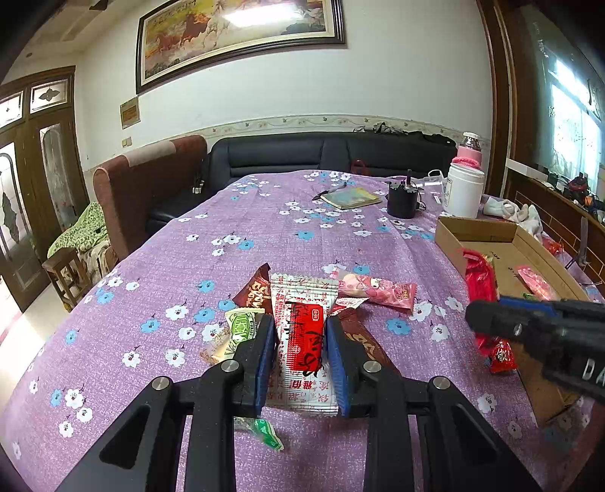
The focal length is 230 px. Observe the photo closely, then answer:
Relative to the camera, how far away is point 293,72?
1.276 metres

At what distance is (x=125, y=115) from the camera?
60.49 inches

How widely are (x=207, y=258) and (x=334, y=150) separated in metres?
1.289

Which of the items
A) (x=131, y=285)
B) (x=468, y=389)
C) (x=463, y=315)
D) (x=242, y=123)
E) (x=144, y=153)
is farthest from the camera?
(x=242, y=123)

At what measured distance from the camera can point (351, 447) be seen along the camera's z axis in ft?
0.363

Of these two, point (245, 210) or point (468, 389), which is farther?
point (245, 210)

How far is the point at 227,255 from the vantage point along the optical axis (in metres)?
0.308

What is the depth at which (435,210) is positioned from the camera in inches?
16.59

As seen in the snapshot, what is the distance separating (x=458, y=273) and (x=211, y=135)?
6.470 feet

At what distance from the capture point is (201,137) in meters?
1.596

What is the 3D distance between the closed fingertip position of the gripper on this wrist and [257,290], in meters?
0.084

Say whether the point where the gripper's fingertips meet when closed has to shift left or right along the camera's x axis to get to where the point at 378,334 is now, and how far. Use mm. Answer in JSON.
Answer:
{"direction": "right", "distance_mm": 71}

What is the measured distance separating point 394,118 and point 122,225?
74.24 inches

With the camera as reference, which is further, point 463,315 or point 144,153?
point 144,153

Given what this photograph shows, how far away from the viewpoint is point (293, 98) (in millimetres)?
1392

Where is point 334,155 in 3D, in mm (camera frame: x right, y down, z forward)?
(222, -657, 1333)

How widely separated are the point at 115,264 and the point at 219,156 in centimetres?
102.9

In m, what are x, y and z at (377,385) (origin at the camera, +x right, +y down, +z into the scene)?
(0.027, 0.042, 0.067)

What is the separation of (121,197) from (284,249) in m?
1.178

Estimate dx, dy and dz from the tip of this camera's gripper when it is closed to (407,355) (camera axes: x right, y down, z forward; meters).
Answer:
(0.092, 0.044, 0.038)

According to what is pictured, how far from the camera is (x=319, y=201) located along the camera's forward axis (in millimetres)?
477

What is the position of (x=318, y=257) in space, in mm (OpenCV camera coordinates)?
(25, -5, 299)

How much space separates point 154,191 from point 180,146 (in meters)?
0.413

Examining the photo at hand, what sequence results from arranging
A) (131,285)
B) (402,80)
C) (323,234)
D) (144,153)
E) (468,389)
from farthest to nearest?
(402,80) → (144,153) → (323,234) → (131,285) → (468,389)

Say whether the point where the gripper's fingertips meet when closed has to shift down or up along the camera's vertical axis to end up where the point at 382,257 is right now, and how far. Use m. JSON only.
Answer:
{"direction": "up", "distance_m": 0.039}

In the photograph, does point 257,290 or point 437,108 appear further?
point 437,108

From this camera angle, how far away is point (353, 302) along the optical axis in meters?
0.204
